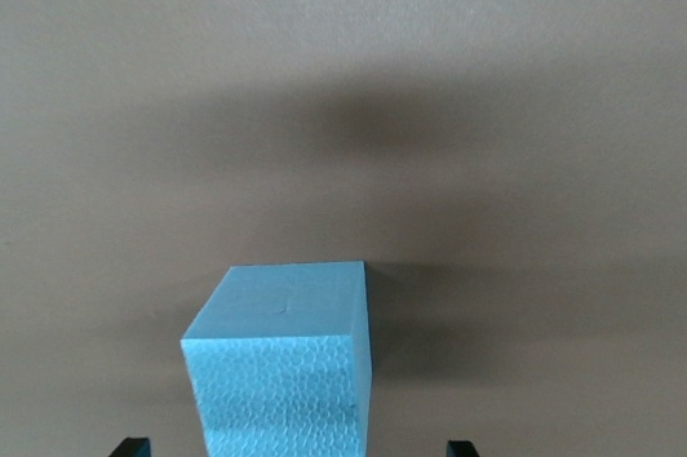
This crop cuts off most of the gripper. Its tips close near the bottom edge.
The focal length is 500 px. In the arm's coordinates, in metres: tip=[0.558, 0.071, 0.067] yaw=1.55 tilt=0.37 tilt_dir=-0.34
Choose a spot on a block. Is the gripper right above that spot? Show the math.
Block: pixel (283, 364)
Where the gripper would land: (308, 416)
Gap right in the picture ≈ -0.007 m
Gap up in the picture ≈ 0.023 m
Picture right, in the arm's axes = (cos(yaw), sin(yaw)) = (cos(1.55), sin(1.55)) = (0.021, 1.000)
Picture up, in the arm's axes = (-sin(yaw), cos(yaw)) = (-1.000, 0.021)
Move = gap right × picture right + gap up × picture up = -0.007 × (0.021, 1.000) + 0.023 × (-1.000, 0.021) = (-0.023, -0.007) m
Target = tip + move = (0.558, 0.071) + (-0.023, -0.007) = (0.535, 0.064) m
Distance to move = √((-0.023)² + (-0.007)²) = 0.024 m
Lined up (within 0.02 m)? 0.024 ≥ 0.02, so no
